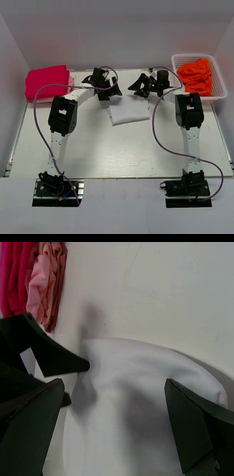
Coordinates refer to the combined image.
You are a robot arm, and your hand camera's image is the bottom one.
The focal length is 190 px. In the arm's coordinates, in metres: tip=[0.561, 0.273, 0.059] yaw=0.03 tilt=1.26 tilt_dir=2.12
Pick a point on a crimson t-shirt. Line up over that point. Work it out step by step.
Crimson t-shirt: at (12, 281)
Going straight down, the gripper lands at: (149, 383)
Error right in the picture: about -0.316 m
Error up in the picture: about 0.206 m
Picture right, in the arm's axes = (cos(yaw), sin(yaw)) = (cos(0.03), sin(0.03)) = (1.000, 0.030)
Picture up, in the arm's axes = (-sin(yaw), cos(yaw)) = (-0.030, 1.000)
Move = error right * picture right + error up * picture up = -0.316 * (1.000, 0.030) + 0.206 * (-0.030, 1.000) = (-0.322, 0.197) m
Target = tip + move = (0.561, 0.273) + (-0.322, 0.197) = (0.239, 0.470) m
Distance to move = sqrt((-0.322)^2 + 0.197^2) = 0.377 m
Lined up already (within 0.02 m)? 0.377 >= 0.02, so no
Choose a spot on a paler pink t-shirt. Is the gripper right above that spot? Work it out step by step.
Paler pink t-shirt: at (45, 286)
Going straight down, the gripper lands at: (149, 383)
Error right in the picture: about -0.291 m
Error up in the picture: about 0.202 m
Picture right, in the arm's axes = (cos(yaw), sin(yaw)) = (cos(0.03), sin(0.03)) = (1.000, 0.030)
Picture up, in the arm's axes = (-sin(yaw), cos(yaw)) = (-0.030, 1.000)
Move = error right * picture right + error up * picture up = -0.291 * (1.000, 0.030) + 0.202 * (-0.030, 1.000) = (-0.297, 0.193) m
Target = tip + move = (0.561, 0.273) + (-0.297, 0.193) = (0.264, 0.466) m
Distance to move = sqrt((-0.297)^2 + 0.193^2) = 0.354 m
Lined up (within 0.02 m)? 0.354 >= 0.02, so no
